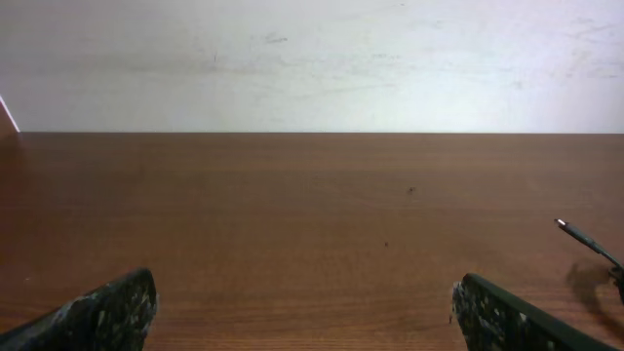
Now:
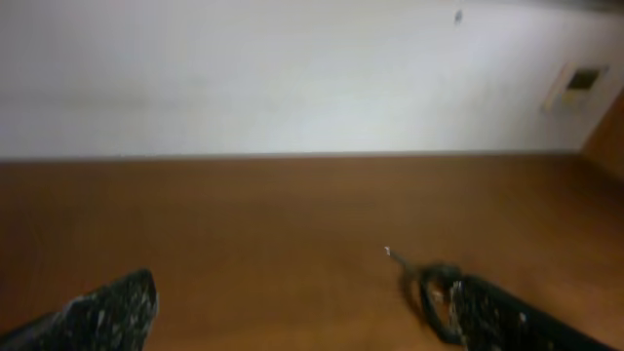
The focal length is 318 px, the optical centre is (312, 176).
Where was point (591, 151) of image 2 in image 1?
out of view
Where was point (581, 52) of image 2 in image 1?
out of view
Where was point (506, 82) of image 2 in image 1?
out of view
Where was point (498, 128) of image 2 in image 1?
out of view
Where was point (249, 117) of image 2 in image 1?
[332, 81]
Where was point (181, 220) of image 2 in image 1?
[250, 188]
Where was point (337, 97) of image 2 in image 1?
[442, 52]
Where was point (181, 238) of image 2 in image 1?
[249, 205]
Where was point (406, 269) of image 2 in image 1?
[576, 264]
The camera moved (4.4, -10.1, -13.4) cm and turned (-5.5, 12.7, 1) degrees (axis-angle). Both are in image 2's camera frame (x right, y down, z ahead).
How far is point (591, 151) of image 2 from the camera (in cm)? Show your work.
In image 1: out of view, so can't triangulate
Depth ≈ 95.3 cm
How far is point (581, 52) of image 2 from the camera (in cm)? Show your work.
In image 1: out of view, so can't triangulate
Depth ≈ 76.4 cm
